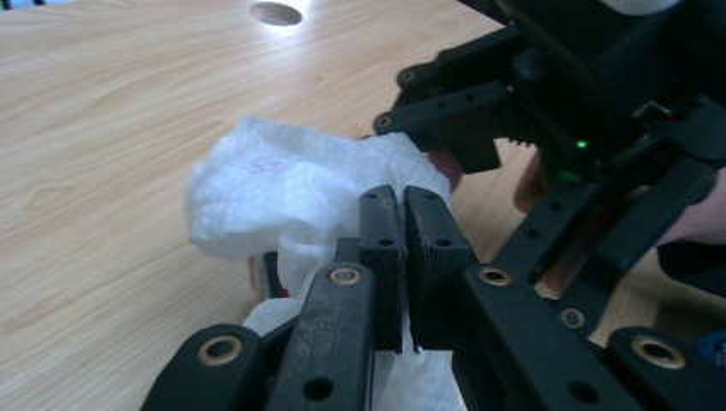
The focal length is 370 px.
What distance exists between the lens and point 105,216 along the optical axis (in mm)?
186

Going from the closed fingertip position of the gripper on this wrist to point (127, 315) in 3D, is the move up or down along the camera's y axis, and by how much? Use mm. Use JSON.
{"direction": "down", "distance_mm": 40}

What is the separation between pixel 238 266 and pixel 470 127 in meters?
0.126

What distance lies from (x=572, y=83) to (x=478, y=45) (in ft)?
0.140

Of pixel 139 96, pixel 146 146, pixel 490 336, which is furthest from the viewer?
pixel 139 96

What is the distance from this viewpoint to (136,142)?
0.221 m

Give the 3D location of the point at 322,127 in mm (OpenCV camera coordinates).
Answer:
(-29, -56, 266)

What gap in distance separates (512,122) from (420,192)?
0.058m

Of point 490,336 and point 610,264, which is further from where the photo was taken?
point 610,264

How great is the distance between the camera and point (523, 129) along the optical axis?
5.15 inches

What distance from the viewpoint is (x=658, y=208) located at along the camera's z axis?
92 millimetres

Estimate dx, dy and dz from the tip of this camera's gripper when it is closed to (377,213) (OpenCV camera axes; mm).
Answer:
(-6, -6, -26)

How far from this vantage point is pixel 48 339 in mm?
147

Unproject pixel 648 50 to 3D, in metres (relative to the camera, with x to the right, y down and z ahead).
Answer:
(0.057, -0.031, 0.074)

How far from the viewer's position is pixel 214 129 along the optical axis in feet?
0.796

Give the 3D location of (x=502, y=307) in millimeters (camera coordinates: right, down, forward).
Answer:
(23, 17, 60)

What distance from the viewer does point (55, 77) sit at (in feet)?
0.796

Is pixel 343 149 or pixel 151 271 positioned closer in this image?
pixel 343 149

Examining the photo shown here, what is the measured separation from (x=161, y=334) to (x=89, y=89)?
0.183 m

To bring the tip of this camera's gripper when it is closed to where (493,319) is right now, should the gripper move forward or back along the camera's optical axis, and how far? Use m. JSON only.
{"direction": "back", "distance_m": 0.056}

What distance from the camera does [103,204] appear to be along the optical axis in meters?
0.191

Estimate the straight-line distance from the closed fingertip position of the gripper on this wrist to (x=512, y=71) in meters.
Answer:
0.066

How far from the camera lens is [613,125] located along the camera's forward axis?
9.7 centimetres

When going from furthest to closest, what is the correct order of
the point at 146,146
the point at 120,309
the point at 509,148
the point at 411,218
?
the point at 509,148
the point at 146,146
the point at 120,309
the point at 411,218

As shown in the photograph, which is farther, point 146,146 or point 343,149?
point 146,146

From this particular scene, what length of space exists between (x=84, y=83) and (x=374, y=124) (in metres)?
0.218

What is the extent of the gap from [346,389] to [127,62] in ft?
1.006
